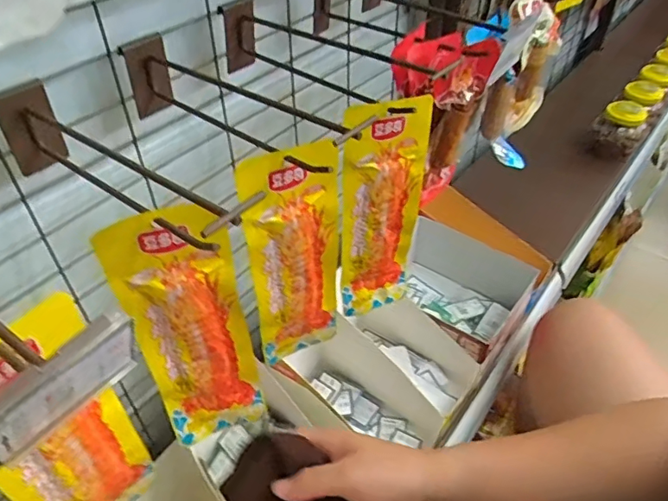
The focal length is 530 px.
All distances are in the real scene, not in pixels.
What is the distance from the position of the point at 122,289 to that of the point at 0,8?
202mm

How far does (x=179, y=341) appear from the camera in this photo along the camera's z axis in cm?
37.3

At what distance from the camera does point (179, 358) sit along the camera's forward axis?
38.7cm

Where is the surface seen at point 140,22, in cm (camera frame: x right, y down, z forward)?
(-16.3, -19.3, 45.4)

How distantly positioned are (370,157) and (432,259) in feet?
1.481

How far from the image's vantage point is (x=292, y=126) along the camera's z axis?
1.946ft

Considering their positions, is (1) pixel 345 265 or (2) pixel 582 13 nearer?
(1) pixel 345 265

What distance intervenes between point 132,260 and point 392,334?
1.579 ft

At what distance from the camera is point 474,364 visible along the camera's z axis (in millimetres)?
683

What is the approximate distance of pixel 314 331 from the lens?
1.639 feet

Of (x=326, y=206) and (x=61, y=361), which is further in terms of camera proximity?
(x=326, y=206)

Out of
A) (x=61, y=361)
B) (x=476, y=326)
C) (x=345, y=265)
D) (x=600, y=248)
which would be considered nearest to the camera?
(x=61, y=361)

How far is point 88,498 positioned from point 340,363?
0.383 meters

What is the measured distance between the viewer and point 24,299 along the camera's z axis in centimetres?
44.9

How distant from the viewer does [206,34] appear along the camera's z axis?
44.9cm

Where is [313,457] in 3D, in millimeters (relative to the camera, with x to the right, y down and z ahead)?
(-15, 149, 386)

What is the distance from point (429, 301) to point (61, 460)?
1.906ft

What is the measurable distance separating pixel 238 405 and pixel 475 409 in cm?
42.2

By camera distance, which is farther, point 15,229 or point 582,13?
point 582,13

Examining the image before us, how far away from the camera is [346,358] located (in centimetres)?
68.1

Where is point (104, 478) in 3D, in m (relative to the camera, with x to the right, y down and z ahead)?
(-0.150, 0.149, 0.351)

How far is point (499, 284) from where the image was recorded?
0.796m

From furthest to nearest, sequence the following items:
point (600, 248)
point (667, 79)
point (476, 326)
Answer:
point (667, 79) > point (600, 248) > point (476, 326)
